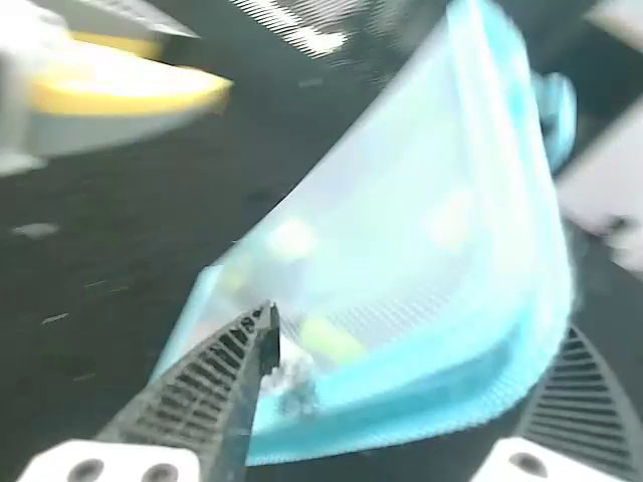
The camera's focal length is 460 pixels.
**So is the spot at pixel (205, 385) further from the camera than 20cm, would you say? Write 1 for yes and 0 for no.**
0

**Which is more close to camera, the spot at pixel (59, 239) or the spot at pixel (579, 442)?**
spot at pixel (579, 442)

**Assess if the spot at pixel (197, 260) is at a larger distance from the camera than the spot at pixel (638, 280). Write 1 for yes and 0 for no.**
0

